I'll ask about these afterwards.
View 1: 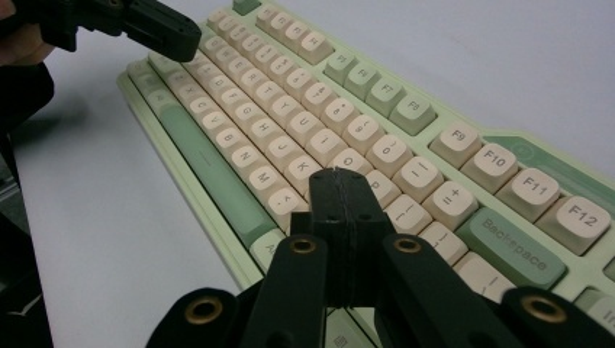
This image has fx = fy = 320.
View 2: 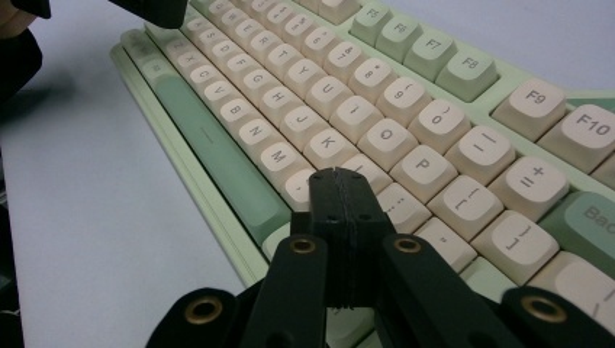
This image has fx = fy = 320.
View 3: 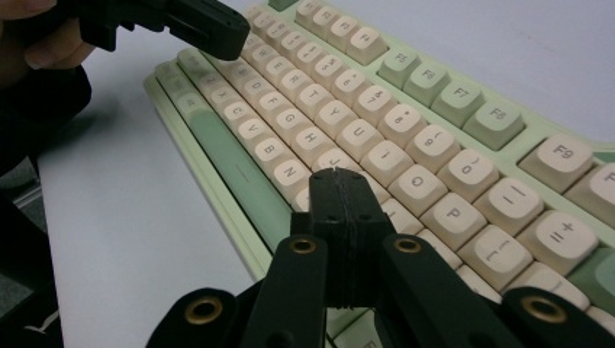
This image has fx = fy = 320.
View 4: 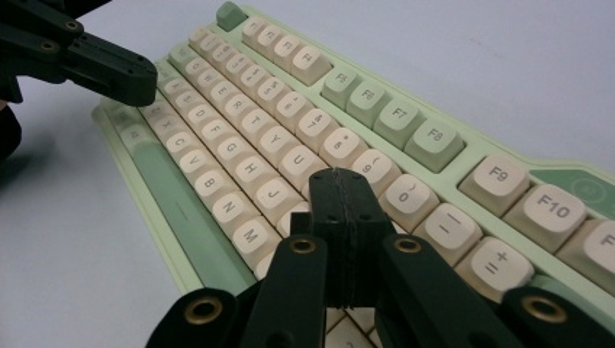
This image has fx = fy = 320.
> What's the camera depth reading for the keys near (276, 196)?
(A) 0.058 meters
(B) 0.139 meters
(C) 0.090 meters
B
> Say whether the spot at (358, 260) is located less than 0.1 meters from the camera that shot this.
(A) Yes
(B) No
A
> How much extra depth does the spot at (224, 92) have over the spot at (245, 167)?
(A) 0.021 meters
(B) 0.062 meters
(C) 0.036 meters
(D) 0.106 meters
C
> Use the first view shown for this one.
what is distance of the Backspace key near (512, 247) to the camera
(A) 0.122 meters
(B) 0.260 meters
A
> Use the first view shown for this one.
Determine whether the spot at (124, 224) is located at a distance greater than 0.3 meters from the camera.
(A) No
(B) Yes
A
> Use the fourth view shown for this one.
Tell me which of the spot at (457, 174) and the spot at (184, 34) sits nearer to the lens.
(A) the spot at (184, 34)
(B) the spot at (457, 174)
B
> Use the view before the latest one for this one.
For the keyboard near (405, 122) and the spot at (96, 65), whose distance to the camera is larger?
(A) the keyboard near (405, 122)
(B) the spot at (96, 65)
B
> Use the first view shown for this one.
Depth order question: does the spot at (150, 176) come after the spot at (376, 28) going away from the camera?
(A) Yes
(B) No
B
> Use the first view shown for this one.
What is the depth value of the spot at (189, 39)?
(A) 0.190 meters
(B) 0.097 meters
A
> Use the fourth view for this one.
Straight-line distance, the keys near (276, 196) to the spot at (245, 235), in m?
0.021 meters
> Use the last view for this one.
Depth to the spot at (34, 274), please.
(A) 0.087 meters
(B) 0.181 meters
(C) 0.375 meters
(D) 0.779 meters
B
